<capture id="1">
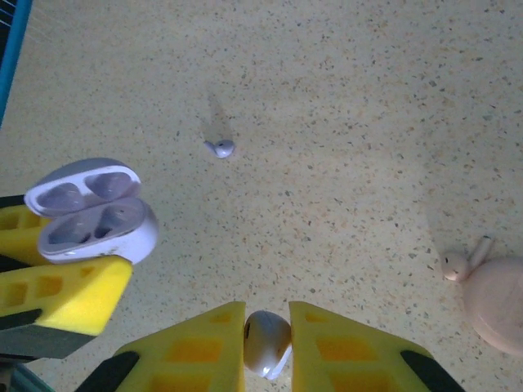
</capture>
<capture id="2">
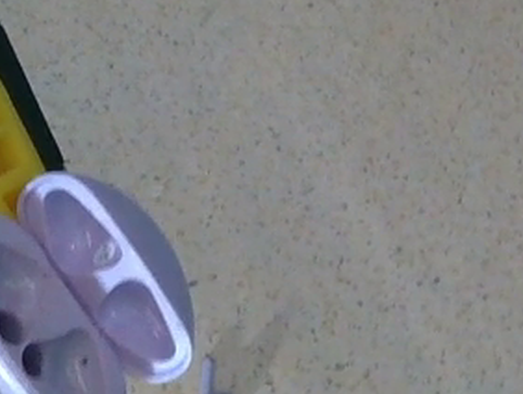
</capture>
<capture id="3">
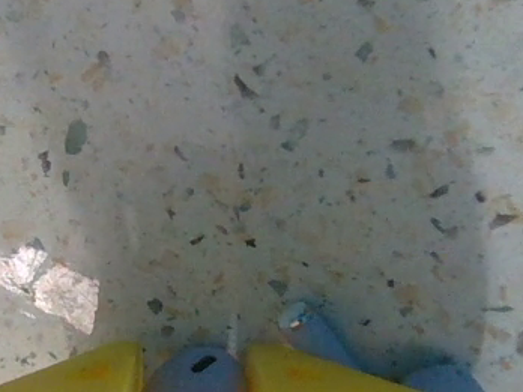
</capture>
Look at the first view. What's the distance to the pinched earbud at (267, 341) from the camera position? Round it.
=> 10 cm
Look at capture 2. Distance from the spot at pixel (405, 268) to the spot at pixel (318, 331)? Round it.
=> 7 cm
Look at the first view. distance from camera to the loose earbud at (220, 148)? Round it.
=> 27 cm
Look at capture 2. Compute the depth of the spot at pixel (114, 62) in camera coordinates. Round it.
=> 43 cm
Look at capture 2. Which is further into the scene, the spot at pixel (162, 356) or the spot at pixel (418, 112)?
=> the spot at pixel (418, 112)
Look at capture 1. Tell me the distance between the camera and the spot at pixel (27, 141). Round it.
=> 46 cm
